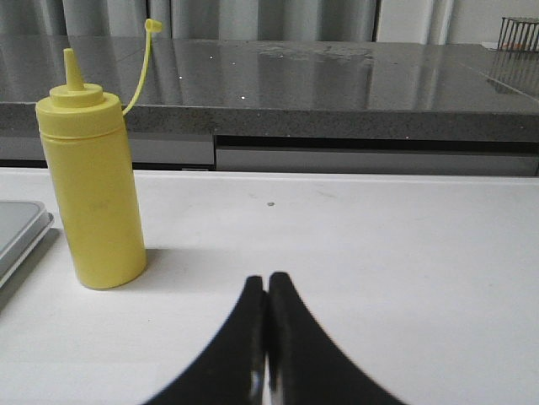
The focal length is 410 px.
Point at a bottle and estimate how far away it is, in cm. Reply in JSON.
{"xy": [82, 132], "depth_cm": 30.8}
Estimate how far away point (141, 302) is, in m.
0.36
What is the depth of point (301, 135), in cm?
56.0
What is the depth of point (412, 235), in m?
0.46
